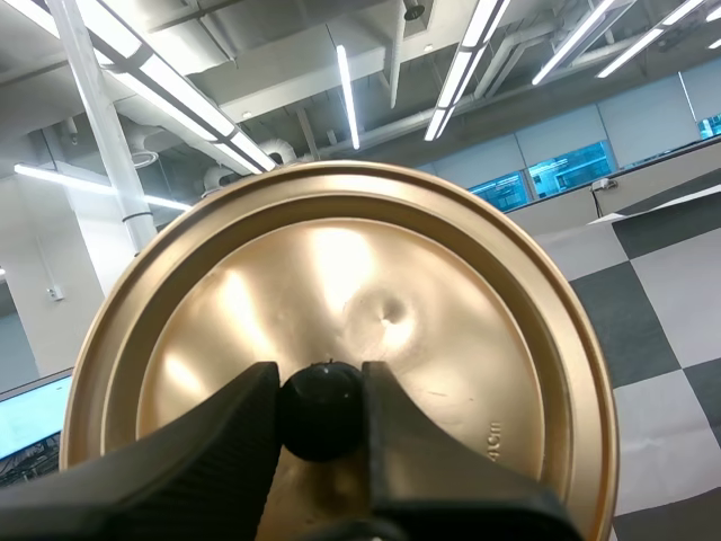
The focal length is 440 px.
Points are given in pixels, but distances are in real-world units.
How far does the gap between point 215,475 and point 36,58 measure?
380.6 cm

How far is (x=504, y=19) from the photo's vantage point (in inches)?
159.64

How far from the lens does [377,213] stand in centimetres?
15.9

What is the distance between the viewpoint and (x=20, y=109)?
319.1 centimetres

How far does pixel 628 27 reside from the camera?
4.856 metres

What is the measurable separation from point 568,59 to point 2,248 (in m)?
6.049

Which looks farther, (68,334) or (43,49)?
(68,334)

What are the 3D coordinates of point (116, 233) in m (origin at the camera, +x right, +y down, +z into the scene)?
(-2.529, -0.359, 4.365)

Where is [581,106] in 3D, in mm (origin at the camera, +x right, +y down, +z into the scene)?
(2628, -2012, 5356)

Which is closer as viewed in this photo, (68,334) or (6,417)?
(6,417)

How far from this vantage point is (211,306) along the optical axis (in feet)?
0.515

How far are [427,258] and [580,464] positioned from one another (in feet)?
0.263

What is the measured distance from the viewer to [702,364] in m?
0.568

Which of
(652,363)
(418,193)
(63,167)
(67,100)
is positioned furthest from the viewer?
(63,167)

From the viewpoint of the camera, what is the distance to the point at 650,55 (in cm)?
525.3

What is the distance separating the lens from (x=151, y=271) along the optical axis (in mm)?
153

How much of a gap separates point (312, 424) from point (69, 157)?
4893 millimetres

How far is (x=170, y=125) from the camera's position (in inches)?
135.08

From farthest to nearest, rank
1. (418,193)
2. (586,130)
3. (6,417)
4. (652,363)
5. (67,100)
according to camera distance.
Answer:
(586,130)
(67,100)
(6,417)
(652,363)
(418,193)

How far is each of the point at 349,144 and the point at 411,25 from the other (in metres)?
2.025

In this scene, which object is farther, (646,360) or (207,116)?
(207,116)

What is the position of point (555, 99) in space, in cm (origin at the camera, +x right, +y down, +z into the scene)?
(231.6, -210.2, 537.8)
